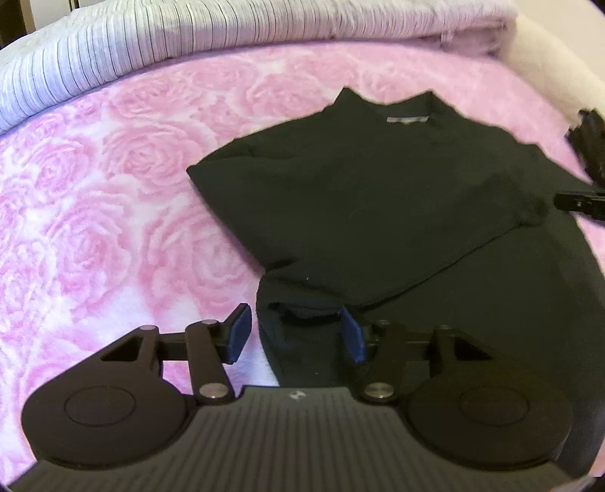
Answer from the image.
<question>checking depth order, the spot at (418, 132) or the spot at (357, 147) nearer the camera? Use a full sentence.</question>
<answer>Of the spot at (418, 132) and the spot at (357, 147), the lower depth value goes to the spot at (357, 147).</answer>
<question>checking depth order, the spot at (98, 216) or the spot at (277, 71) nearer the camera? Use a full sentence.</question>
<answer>Of the spot at (98, 216) and the spot at (277, 71), the lower depth value goes to the spot at (98, 216).</answer>
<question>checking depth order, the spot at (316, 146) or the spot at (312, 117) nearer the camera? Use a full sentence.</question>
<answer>Of the spot at (316, 146) and the spot at (312, 117), the lower depth value goes to the spot at (316, 146).</answer>
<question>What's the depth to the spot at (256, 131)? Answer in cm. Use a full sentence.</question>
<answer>The depth of the spot at (256, 131) is 29 cm.</answer>
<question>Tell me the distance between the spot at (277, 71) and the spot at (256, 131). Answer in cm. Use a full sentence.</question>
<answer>A string stretched from the spot at (277, 71) to the spot at (256, 131) would measure 16 cm.</answer>
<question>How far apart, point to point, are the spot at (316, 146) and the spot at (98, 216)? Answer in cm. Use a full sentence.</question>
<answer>distance from the spot at (316, 146) to the spot at (98, 216) is roughly 22 cm</answer>
